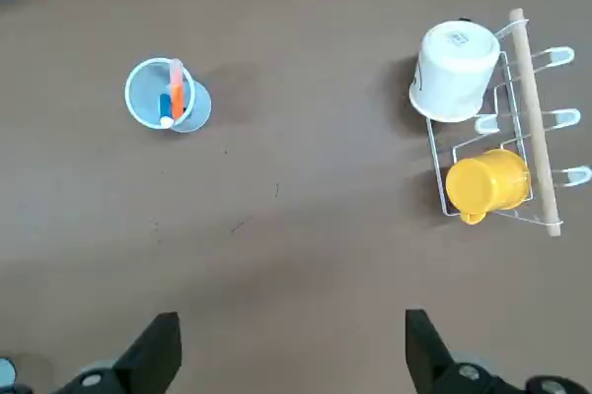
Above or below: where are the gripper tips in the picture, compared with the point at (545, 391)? above
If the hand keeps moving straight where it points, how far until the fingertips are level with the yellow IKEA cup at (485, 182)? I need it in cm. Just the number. 27.4
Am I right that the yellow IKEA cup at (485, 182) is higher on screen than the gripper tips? yes
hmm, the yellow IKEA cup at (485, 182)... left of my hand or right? right
